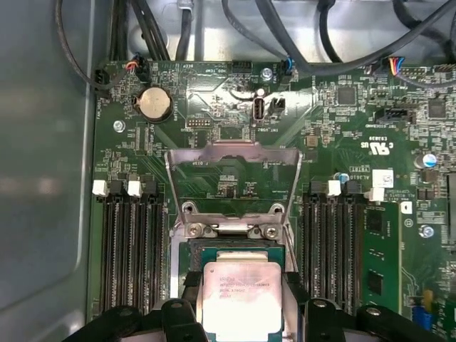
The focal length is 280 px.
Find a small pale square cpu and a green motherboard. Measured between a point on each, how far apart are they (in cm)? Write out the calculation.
Small pale square cpu: at (241, 291), depth ≈ 15.4 cm
Green motherboard: at (372, 241), depth ≈ 15.8 cm
Difference in the image plane ≈ 7.9 cm
Depth difference = 15.8 - 15.4 = 0.4 cm
Straight-line distance = √(difference in the image plane² + depth difference²) = √(7.9² + 0.4²) = 7.9 cm
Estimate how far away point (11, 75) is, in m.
0.115
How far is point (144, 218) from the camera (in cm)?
17.5
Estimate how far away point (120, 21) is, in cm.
20.0
